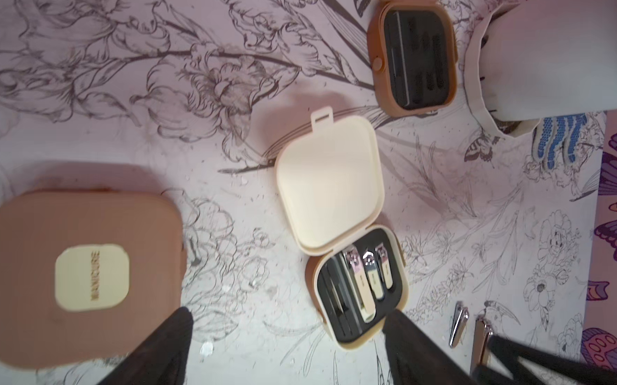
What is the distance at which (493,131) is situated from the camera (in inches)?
13.17

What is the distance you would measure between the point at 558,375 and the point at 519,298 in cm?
31.3

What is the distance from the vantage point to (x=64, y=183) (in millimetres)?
154

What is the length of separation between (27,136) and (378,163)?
0.287m

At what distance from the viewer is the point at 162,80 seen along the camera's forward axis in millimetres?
175

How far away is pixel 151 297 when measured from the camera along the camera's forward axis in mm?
160

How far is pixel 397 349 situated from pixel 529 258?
1.496ft

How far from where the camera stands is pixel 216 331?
0.206 meters

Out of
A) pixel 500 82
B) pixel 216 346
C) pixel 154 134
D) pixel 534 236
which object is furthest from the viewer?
pixel 534 236

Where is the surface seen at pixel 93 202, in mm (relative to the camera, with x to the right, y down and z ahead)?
(-140, 6, 141)

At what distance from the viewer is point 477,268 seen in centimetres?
35.5

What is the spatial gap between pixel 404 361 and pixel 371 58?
0.258 meters

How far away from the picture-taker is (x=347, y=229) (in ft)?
0.823

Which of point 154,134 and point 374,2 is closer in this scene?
point 154,134

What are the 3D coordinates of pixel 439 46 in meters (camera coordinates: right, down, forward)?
(0.150, -0.158, 0.282)

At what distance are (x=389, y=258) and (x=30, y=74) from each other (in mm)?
337

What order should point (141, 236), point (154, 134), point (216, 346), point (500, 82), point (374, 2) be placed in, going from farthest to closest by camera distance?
point (500, 82), point (374, 2), point (216, 346), point (154, 134), point (141, 236)

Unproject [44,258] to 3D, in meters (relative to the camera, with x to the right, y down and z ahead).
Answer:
(-0.164, 0.038, 0.132)

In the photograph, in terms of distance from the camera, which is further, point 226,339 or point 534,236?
point 534,236

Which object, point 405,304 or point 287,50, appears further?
point 405,304

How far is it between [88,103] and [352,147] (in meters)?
0.222

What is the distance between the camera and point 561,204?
1.445 ft

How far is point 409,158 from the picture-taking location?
11.45 inches
